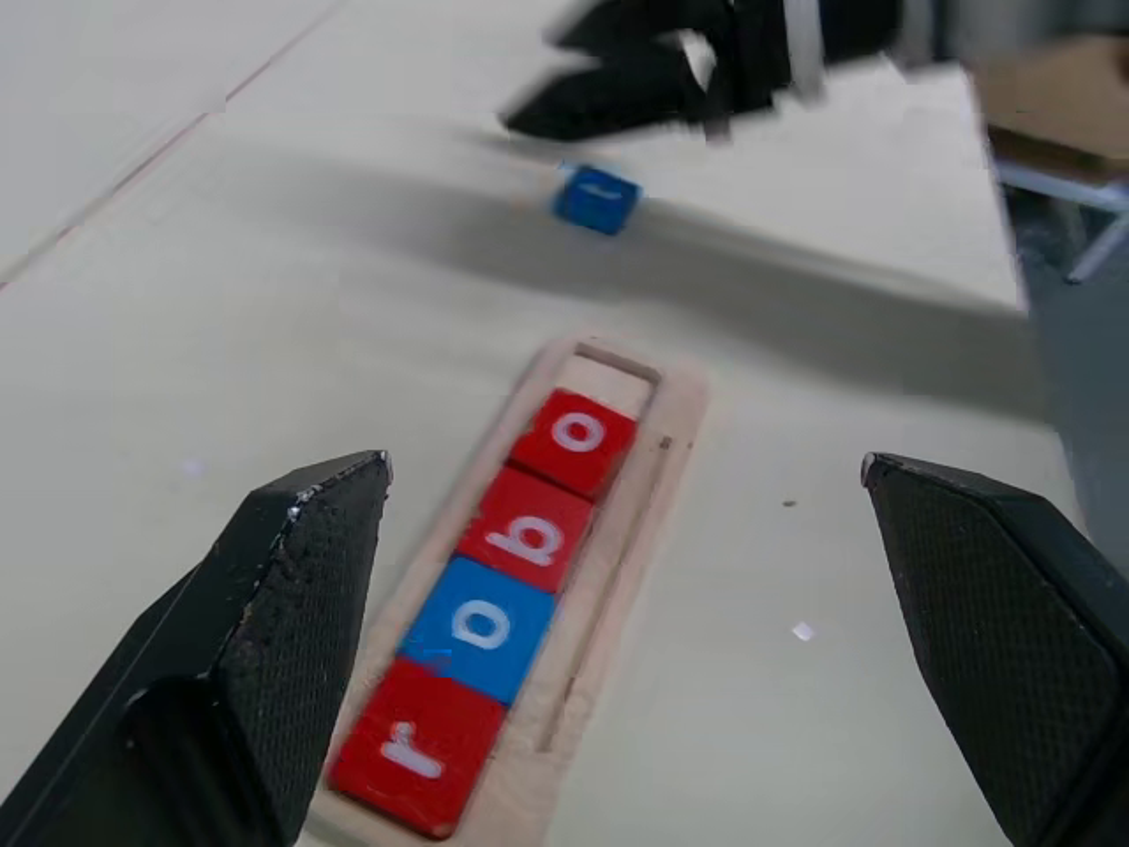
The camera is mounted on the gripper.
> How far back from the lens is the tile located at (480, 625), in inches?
approximately 7.1 in
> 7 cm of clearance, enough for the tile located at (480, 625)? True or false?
true
